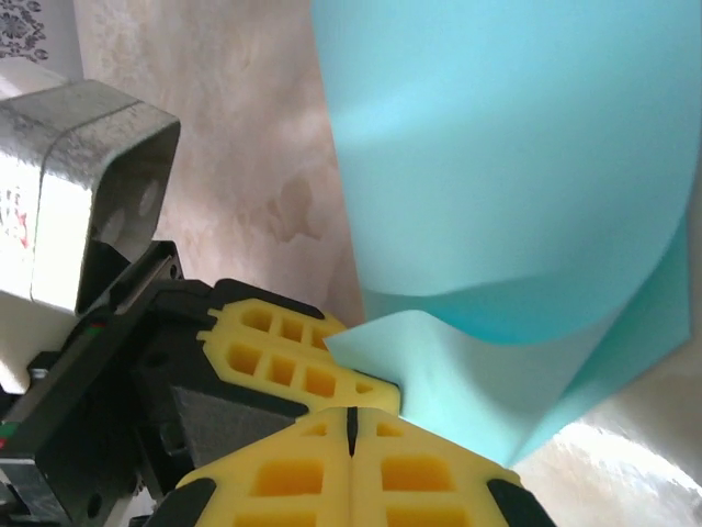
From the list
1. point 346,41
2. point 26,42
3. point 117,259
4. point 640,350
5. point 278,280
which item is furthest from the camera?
point 26,42

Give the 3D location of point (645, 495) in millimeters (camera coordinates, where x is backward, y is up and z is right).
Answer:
(-90, -48, 62)

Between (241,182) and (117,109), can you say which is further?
(241,182)

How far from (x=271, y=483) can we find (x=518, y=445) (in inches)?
2.82

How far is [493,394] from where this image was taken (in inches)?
4.60

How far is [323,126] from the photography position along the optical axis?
162 mm

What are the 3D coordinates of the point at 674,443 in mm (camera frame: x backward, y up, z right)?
(-84, -34, 64)

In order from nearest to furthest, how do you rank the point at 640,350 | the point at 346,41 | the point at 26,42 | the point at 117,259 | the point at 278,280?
the point at 640,350, the point at 117,259, the point at 346,41, the point at 278,280, the point at 26,42

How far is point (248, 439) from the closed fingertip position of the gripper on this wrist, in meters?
0.040

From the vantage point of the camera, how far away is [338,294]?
0.169 m

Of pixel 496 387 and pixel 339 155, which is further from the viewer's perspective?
pixel 339 155

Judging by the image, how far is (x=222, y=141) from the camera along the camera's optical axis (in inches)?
9.36

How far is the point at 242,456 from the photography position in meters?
0.070

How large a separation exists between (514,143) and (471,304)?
0.043m

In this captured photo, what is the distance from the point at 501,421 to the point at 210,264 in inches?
8.40

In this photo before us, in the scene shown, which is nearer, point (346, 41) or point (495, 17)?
point (495, 17)

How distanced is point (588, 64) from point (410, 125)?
5.0 centimetres

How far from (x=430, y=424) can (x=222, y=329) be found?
0.237 ft

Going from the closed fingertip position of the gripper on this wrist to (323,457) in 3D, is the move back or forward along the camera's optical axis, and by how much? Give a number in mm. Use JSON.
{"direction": "back", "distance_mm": 23}

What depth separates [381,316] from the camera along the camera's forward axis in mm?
150

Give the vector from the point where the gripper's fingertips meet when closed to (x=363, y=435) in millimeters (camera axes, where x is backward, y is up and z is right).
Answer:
(16, 6, 2)

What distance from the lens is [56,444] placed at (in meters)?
0.096

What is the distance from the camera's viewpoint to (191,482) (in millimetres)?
63

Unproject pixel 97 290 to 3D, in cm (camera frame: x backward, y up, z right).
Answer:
(-10.9, -0.6, -6.5)

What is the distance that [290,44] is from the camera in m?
0.172

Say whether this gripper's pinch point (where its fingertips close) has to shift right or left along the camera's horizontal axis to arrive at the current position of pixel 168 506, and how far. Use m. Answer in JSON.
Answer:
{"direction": "left", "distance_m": 0.025}

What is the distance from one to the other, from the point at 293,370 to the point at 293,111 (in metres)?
0.105
